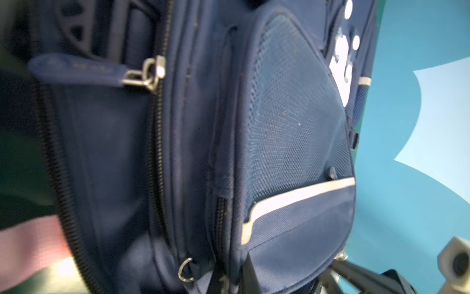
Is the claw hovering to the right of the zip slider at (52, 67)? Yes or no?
yes

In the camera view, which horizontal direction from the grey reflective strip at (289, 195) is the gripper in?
left

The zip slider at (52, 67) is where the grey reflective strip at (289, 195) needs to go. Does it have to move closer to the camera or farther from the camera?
closer

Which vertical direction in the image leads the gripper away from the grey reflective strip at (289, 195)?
down

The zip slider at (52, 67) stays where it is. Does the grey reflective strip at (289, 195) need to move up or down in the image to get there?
up

